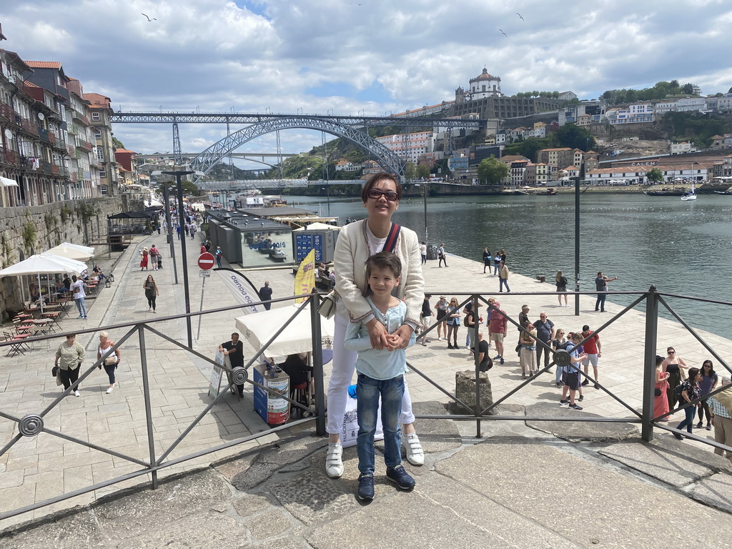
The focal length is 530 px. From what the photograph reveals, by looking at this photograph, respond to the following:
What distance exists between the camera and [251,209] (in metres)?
55.2

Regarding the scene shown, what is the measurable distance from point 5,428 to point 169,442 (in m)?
2.50

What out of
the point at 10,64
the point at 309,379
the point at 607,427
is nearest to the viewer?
the point at 607,427

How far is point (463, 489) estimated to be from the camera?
128 inches

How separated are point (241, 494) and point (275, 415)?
345 cm

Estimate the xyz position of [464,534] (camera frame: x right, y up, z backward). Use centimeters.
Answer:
(52, -136, -279)

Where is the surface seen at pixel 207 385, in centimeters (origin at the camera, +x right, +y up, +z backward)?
(-284, -199, -954)

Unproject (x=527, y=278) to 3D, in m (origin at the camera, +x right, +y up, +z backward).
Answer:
(8.32, -0.20, -27.45)

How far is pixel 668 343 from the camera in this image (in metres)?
14.2

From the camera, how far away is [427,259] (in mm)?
34094

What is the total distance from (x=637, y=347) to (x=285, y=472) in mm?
12880

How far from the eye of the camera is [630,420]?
405 cm

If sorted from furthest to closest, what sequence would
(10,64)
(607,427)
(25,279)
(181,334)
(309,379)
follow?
1. (10,64)
2. (25,279)
3. (181,334)
4. (309,379)
5. (607,427)

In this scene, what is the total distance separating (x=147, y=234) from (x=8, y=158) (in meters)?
26.5

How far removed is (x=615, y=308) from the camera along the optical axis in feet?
67.3

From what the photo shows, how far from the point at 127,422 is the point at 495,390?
21.9 ft

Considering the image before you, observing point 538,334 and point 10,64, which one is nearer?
point 538,334

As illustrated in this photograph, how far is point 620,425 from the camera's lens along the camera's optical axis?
4.22 metres

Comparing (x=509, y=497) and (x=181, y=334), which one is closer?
(x=509, y=497)

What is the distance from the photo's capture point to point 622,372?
11.9 metres

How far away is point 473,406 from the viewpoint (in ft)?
16.9

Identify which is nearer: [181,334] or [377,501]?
[377,501]

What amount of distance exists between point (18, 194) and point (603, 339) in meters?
31.0
